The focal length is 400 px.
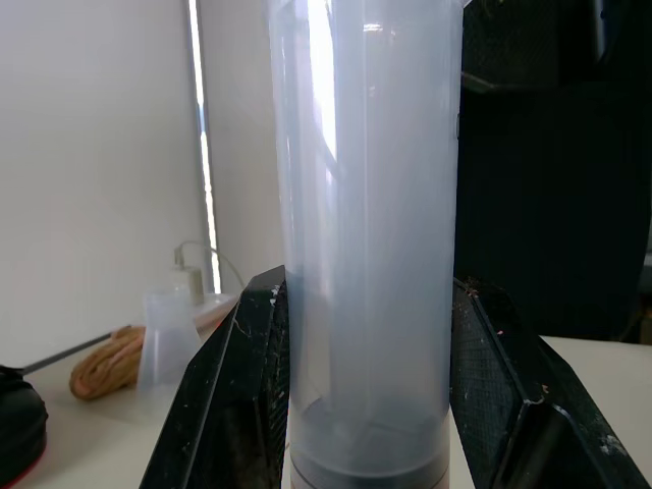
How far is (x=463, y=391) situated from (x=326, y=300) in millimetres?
32

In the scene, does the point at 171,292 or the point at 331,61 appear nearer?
the point at 331,61

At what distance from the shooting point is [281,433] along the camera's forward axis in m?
0.073

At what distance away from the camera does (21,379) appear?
37.1 cm

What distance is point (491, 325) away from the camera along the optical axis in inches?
2.70

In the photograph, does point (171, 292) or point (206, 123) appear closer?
point (171, 292)

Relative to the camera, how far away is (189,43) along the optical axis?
955 millimetres

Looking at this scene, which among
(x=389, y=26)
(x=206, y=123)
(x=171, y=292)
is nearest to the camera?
(x=389, y=26)

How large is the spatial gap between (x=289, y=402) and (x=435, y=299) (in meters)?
0.037

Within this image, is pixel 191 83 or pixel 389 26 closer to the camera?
pixel 389 26

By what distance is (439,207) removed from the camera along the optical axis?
0.244 ft

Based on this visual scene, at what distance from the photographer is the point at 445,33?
6.9 cm

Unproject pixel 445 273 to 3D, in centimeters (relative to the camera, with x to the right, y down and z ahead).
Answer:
(2.4, 0.5, 7.8)

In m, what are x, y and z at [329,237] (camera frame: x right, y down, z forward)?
(0.002, -0.002, 0.074)

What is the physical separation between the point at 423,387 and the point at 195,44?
105.1 centimetres

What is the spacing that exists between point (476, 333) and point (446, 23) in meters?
0.054

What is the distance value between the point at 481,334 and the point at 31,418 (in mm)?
407

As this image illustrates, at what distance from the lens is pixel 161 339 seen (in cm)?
41.8

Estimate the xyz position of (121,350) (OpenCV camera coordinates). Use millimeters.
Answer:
(-228, 119, 463)

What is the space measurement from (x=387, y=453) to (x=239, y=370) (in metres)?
0.037

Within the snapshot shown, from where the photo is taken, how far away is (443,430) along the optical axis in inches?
3.27

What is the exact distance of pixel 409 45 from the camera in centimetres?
6.8

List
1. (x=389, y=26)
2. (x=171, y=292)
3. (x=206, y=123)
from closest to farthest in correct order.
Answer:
(x=389, y=26)
(x=171, y=292)
(x=206, y=123)
